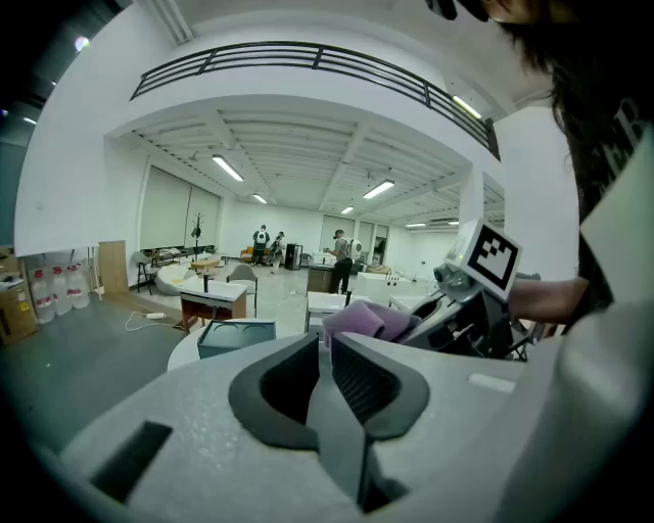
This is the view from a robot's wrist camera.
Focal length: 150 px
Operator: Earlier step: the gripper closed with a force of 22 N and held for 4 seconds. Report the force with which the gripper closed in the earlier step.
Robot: 22 N
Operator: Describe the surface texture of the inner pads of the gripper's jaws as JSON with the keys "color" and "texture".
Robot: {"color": "black", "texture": "ridged"}
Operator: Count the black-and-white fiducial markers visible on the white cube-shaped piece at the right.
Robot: One
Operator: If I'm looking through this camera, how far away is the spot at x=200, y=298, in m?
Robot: 1.17 metres.
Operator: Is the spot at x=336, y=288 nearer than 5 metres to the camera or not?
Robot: Yes.
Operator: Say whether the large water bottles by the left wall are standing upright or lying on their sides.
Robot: The bottles are standing upright.
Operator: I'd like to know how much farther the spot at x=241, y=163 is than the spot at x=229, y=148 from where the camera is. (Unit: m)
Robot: 0.93 metres.
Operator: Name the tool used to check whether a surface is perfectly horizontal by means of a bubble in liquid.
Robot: A spirit level
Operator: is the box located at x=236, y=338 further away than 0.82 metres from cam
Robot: No.
